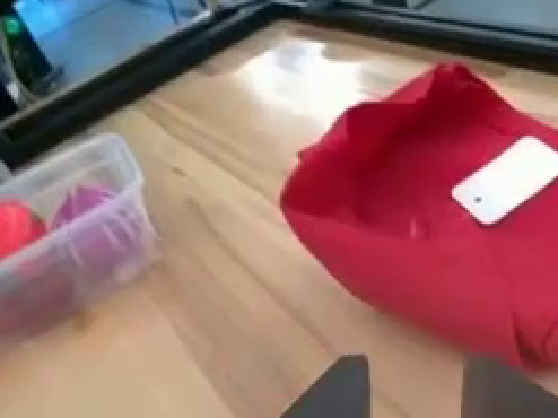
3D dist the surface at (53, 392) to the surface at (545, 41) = 35 cm
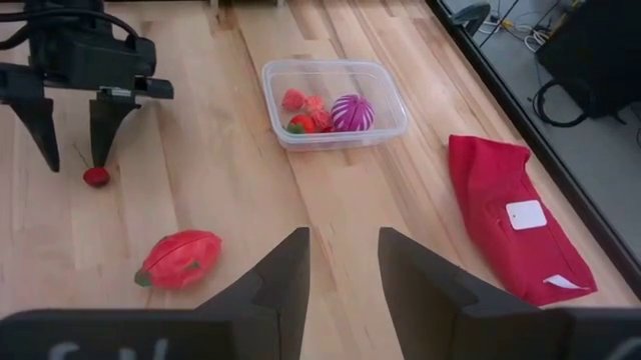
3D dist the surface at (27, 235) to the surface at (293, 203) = 26 cm
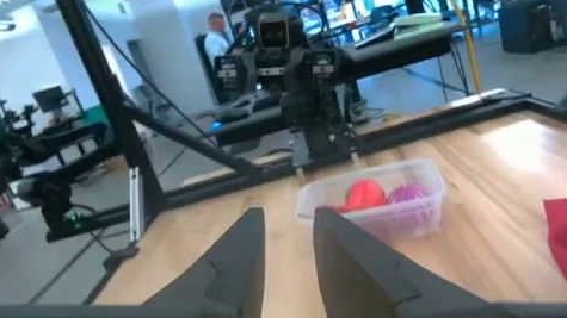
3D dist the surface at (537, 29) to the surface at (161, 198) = 522 cm
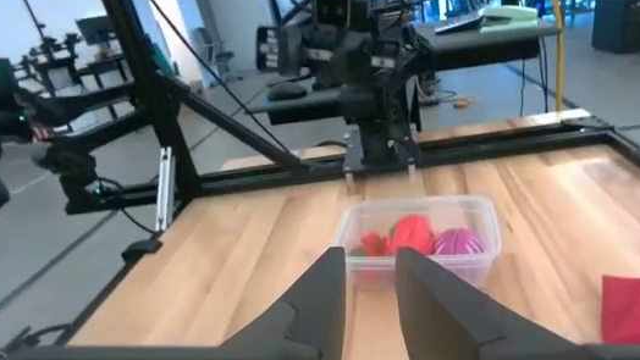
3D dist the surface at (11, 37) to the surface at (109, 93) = 530 cm
